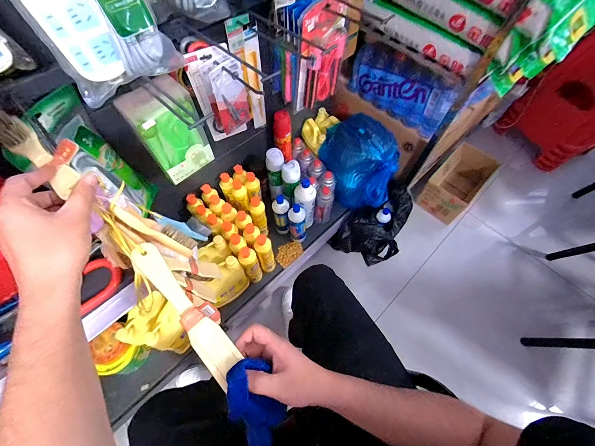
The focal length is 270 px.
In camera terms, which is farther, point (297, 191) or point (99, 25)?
point (297, 191)

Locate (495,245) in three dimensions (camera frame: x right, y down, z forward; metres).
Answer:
(0.922, 0.103, 1.233)

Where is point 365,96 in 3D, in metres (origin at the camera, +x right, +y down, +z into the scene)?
(0.269, -0.498, 1.047)

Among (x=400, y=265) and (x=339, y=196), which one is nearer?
(x=339, y=196)

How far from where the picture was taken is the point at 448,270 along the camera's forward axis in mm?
1367

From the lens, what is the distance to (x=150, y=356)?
32.99 inches

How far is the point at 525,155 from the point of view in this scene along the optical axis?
1413 mm

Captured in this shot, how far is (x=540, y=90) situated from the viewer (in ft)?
4.034

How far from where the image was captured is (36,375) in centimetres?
20.0

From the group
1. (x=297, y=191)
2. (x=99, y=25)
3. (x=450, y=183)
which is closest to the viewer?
(x=99, y=25)

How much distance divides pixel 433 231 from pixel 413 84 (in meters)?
0.671

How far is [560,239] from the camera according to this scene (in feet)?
3.886

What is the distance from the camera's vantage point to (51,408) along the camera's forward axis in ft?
0.648

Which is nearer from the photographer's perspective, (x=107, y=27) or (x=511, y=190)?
(x=107, y=27)

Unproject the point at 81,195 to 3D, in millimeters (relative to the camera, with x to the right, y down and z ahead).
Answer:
(-228, -29, 280)

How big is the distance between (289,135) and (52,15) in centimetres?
67.3

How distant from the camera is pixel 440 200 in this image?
1167mm

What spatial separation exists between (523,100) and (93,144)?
1763mm

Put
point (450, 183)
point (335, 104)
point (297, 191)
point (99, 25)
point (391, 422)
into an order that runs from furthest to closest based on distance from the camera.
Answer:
point (450, 183)
point (335, 104)
point (297, 191)
point (99, 25)
point (391, 422)

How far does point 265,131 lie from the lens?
91.1 cm

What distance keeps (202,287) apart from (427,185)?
105.4 cm

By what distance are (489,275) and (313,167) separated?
101.5 centimetres

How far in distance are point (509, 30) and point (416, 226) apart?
79.5 centimetres
